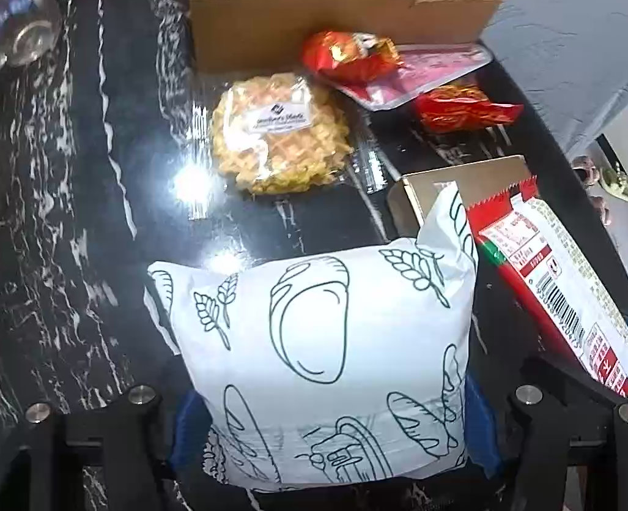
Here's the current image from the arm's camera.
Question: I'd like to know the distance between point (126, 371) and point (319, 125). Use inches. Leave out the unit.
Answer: 7.6

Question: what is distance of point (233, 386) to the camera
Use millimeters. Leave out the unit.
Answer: 82

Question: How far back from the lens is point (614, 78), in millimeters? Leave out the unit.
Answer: 395

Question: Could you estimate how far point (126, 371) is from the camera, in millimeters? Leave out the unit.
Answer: 198

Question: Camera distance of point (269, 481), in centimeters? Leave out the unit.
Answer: 9.2

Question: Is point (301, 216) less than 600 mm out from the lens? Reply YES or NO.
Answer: YES

